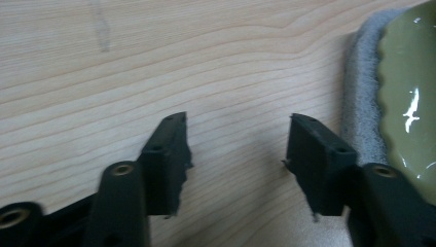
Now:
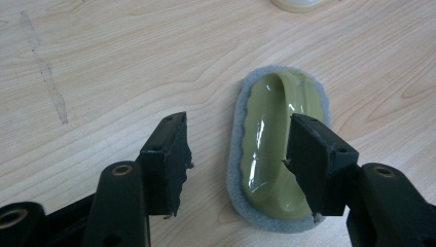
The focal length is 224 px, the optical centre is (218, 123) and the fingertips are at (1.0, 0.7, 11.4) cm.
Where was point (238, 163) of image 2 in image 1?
[376, 124]
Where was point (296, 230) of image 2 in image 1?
out of view
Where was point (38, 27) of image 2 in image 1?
out of view
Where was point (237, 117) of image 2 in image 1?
[361, 64]
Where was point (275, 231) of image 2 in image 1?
out of view
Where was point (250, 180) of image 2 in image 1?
[406, 153]
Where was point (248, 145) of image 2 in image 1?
[393, 98]
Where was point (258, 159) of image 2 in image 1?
[419, 118]
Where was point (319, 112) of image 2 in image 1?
out of view
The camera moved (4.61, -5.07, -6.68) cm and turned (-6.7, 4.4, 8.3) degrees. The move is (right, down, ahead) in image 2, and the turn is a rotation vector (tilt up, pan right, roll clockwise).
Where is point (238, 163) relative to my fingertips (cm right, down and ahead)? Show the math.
Match in image 1: (376, 124)
Lens distortion: small
Corrected for the turn = (376, 124) rotated by (6.7, -4.4, -8.3) degrees = (350, 78)
Shift in x = 350 - 238 = 112 px
Pixels from centre = 350 - 218 = 132 px
Depth = (focal length * move right - pixels from centre * move ahead) / shift = (224 * 4.61 - 132 * (-6.68)) / 112 = (1032.64 - (-881.76)) / 112 = 1914.4 / 112 = 17.1 cm
Right of the camera = (x - centre x) * depth / focal length = (238 - 218) * 17.1 / 224 = 1.5 cm
Down from the camera = (y - centre y) * depth / focal length = (163 - 123) * 17.1 / 224 = 3.1 cm
Offset = (right, down, depth) - fingertips = (1.5, 3.1, 17.1) - (1.0, 0.7, 11.4) = (0.5, 2.4, 5.7) cm
Between the fingers? no
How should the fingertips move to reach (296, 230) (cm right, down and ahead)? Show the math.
Match in image 1: out of view, so can't triangulate
Estimated depth ≈ 15.3 cm
Right of the camera = (x - centre x) * depth / focal length = (296 - 218) * 15.3 / 224 = 5.3 cm
Down from the camera = (y - centre y) * depth / focal length = (230 - 123) * 15.3 / 224 = 7.3 cm
Offset = (right, down, depth) - fingertips = (5.3, 7.3, 15.3) - (1.0, 0.7, 11.4) = (4.3, 6.6, 3.9) cm
Between the fingers? no
